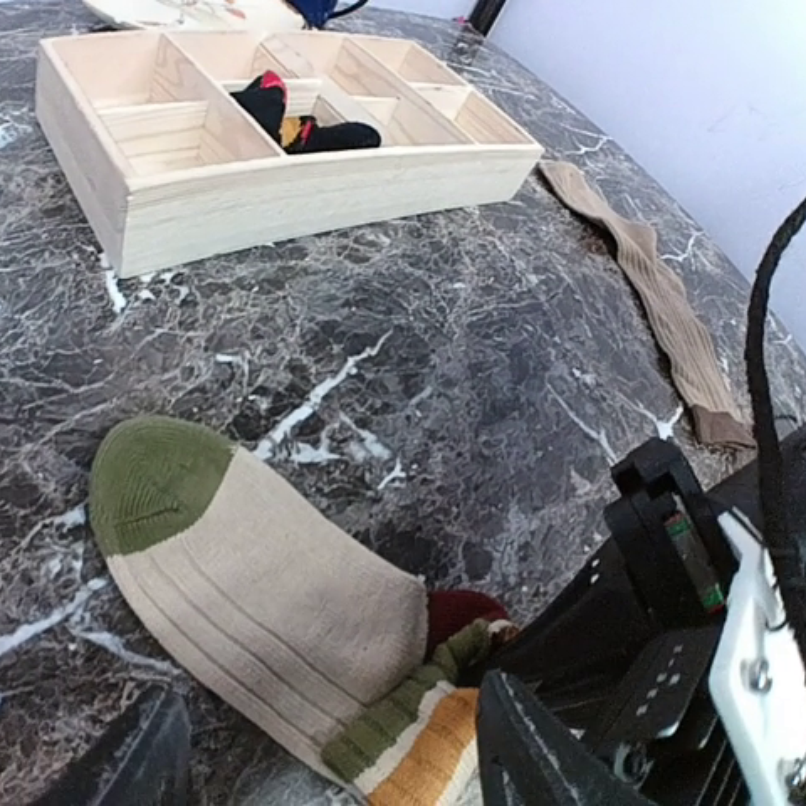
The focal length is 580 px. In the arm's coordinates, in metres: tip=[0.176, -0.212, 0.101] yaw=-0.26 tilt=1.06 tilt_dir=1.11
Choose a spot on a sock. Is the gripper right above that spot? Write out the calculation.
Sock: pixel (294, 622)
Where the gripper would land: (233, 730)
Error right in the picture ≈ 0.018 m
Error up in the picture ≈ 0.038 m
Picture right, in the arm's axes = (cos(yaw), sin(yaw)) = (cos(-0.26), sin(-0.26)) = (0.966, -0.257)
Picture up, in the arm's axes = (-sin(yaw), cos(yaw)) = (0.257, 0.966)
Move = error right × picture right + error up × picture up = 0.018 × (0.966, -0.257) + 0.038 × (0.257, 0.966) = (0.027, 0.032) m
Target = tip + move = (0.176, -0.212) + (0.027, 0.032) = (0.203, -0.180) m
Distance to move = √(0.027² + 0.032²) = 0.042 m
Lined up (within 0.02 m)? 0.042 ≥ 0.02, so no
